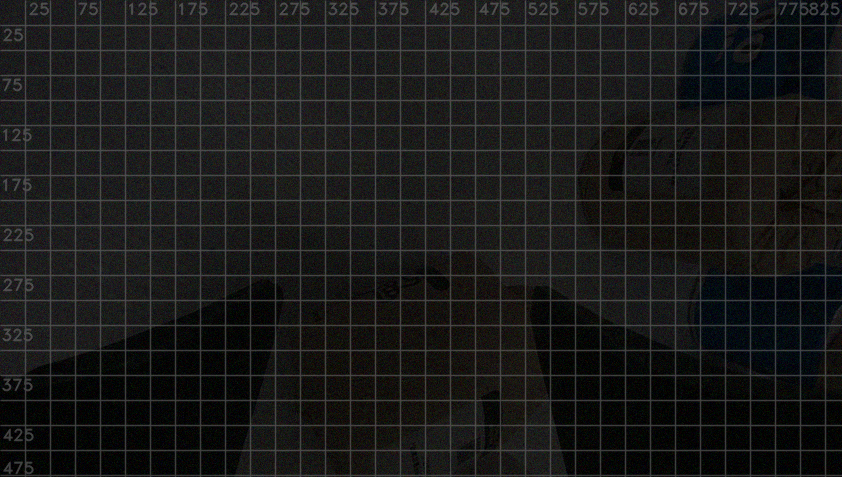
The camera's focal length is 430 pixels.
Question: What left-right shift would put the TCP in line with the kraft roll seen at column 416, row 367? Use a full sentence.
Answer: To be in line with the kraft roll seen at column 416, row 367, the fingertips should slide 0.4 centimetres right.

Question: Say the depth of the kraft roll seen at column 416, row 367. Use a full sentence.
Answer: From the lens, the kraft roll seen at column 416, row 367 is about 19.6 centimetres away.

